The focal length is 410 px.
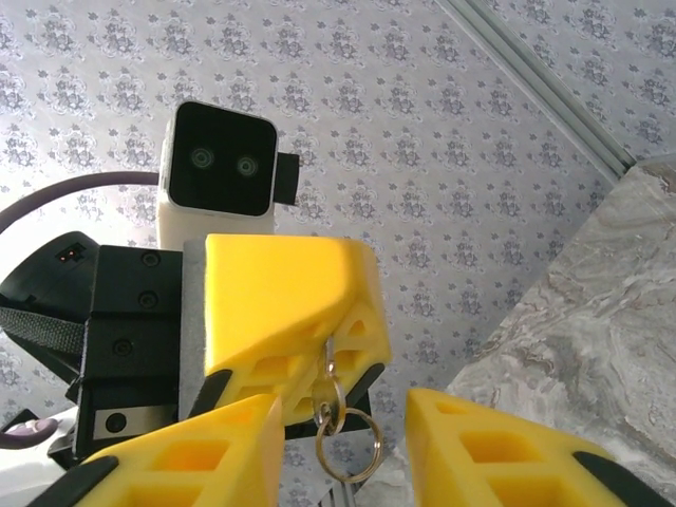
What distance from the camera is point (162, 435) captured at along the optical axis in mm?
71

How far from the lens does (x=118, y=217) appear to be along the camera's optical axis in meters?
0.609

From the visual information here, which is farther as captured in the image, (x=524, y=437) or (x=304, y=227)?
(x=304, y=227)

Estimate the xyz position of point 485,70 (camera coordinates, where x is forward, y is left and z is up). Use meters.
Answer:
(0.667, -0.236, 0.298)

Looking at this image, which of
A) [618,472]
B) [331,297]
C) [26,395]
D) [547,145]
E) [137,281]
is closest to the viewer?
[618,472]

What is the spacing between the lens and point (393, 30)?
64.8 centimetres

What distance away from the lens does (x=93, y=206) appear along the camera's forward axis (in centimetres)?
60.4

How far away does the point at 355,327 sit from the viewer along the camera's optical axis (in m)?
0.096

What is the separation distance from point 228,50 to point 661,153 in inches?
26.19

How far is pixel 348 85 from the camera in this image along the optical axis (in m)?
0.648

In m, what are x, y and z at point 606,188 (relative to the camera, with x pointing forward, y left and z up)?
(0.710, -0.463, 0.112)

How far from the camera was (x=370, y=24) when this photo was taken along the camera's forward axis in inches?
25.33

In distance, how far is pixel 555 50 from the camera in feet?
1.937

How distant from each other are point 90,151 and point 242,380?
65.3cm

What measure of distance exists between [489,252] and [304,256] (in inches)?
26.16

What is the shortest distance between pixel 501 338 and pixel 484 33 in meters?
0.477

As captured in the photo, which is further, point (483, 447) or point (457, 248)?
point (457, 248)

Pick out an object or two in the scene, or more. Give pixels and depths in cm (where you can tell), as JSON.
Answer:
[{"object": "ring", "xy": [349, 450]}, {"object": "key", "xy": [326, 394], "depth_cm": 9.1}]
